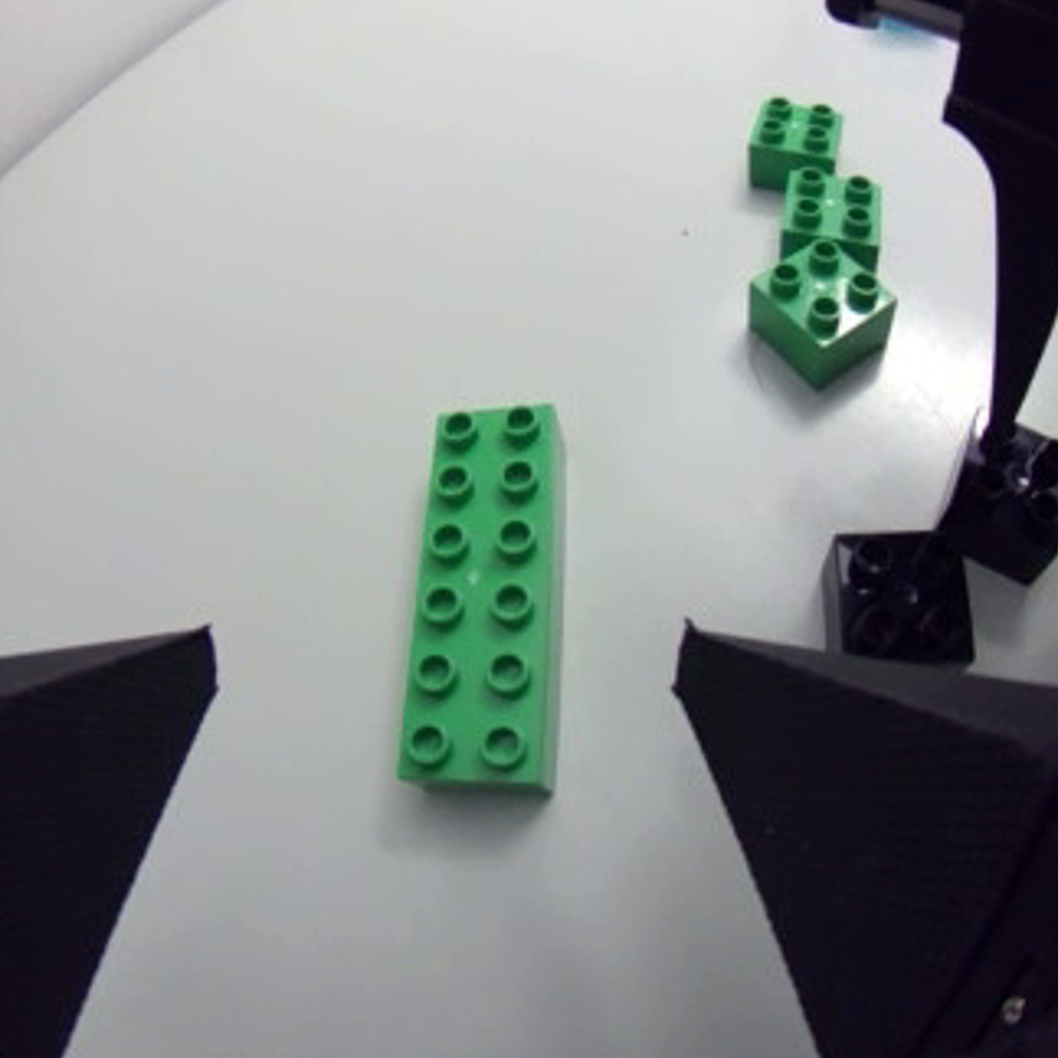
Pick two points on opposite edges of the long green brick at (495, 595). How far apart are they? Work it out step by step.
Physical size ≈ 3.2 cm
Edge pixels: (418, 591), (559, 600)
Size in the image = sqrt((559 - 418)^2 + (600 - 591)^2) = 141 px
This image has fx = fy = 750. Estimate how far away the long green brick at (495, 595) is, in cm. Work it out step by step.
Distance from the camera = focal length * physical size / size in the image = 750 * 3.2 / 141 = 17.0 cm
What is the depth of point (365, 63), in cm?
37.7
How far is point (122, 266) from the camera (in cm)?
33.3
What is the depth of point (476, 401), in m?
0.22
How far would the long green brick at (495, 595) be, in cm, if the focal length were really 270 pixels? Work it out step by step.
Distance from the camera = focal length * physical size / size in the image = 270 * 3.2 / 141 = 6.1 cm
